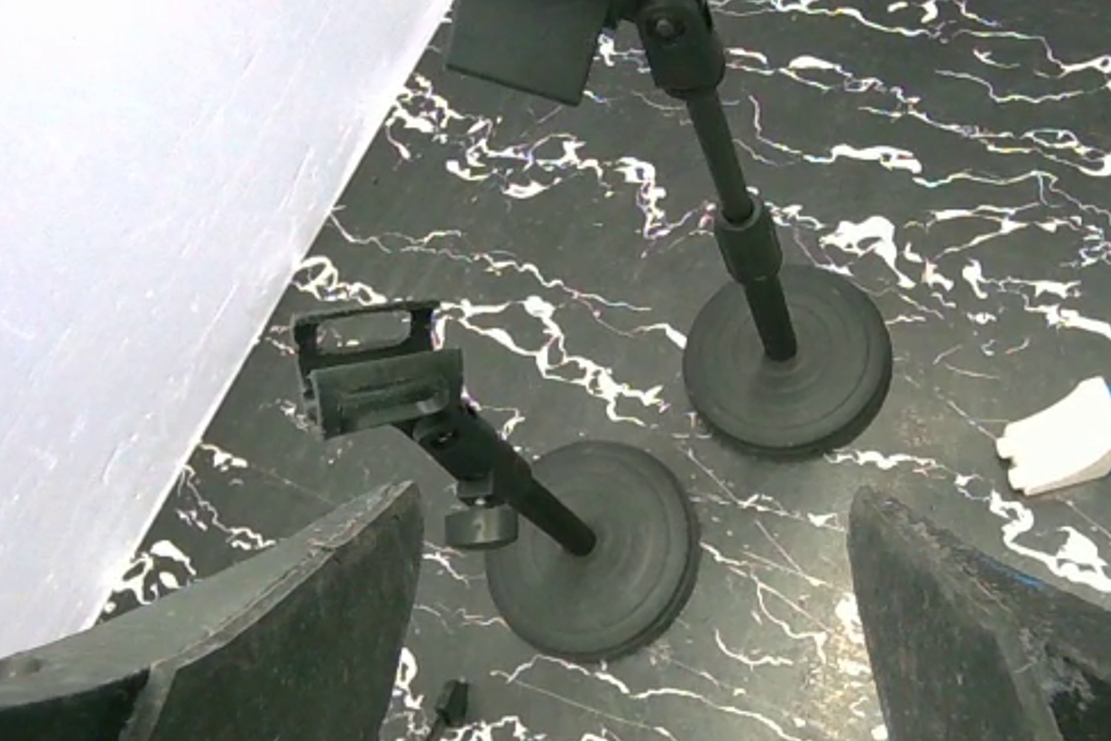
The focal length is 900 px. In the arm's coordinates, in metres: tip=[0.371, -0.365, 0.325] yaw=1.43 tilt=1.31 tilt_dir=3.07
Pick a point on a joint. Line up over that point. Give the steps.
Joint: pixel (749, 245)
Spot straight below the gripper: (809, 702)
Offset right in the image ≈ 0.001 m
Offset up in the image ≈ 0.162 m
Image right, in the arm's axes = (cos(yaw), sin(yaw)) = (cos(1.43), sin(1.43)) = (0.140, 0.990)
Image up, in the arm's axes = (-sin(yaw), cos(yaw)) = (-0.990, 0.140)
Move = offset right × image right + offset up × image up = 0.001 × (0.140, 0.990) + 0.162 × (-0.990, 0.140) = (-0.160, 0.024) m
Goal = tip + move = (0.371, -0.365) + (-0.160, 0.024) = (0.211, -0.341) m
Distance to move = √((-0.160)² + 0.024²) = 0.162 m
Lined up to begin with (within 0.02 m)? 0.162 ≥ 0.02, so no
